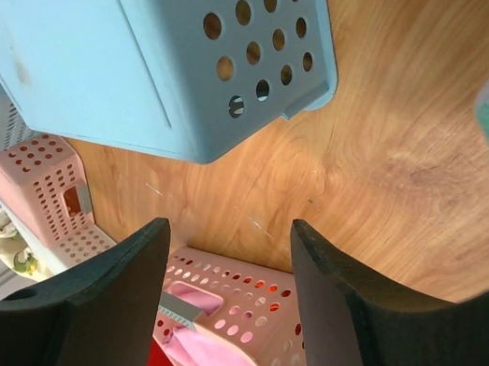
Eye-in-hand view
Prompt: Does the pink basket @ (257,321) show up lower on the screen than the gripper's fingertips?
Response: Yes

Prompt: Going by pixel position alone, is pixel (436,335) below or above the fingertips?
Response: Below

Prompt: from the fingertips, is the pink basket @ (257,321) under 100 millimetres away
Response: No

